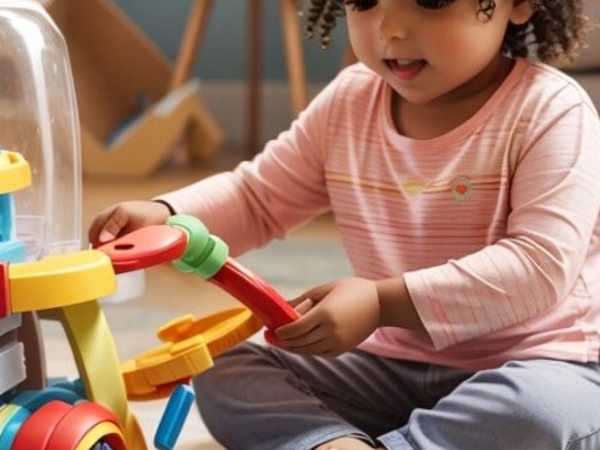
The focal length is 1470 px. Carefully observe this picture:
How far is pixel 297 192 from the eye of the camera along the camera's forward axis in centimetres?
121

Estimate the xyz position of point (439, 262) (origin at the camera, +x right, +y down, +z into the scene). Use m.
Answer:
(0.10, 0.03, 1.10)

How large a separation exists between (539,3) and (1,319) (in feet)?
1.61

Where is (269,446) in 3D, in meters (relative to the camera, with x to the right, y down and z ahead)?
(-0.02, 0.15, 1.03)

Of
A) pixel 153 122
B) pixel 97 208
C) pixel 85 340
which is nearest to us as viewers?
pixel 85 340

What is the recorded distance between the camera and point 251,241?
1.20 metres

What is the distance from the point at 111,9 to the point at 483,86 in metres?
2.80

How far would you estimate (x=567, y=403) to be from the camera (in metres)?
1.02

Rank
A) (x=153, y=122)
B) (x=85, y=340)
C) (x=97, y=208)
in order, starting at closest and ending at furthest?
(x=85, y=340) → (x=97, y=208) → (x=153, y=122)

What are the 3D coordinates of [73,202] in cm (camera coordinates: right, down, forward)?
(-17, -2, 108)

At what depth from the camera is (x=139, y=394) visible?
96 centimetres

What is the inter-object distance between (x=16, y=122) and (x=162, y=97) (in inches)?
115

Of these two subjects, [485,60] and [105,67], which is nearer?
[485,60]

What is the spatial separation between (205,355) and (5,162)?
177mm

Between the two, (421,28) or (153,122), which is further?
(153,122)

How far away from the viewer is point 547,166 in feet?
3.47

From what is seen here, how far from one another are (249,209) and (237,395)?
0.61ft

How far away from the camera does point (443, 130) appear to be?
3.70 feet

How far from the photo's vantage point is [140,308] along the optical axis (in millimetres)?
1748

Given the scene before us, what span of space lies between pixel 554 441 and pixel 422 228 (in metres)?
0.19

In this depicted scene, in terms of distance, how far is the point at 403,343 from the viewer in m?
1.12

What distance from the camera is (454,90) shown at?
1.14 metres
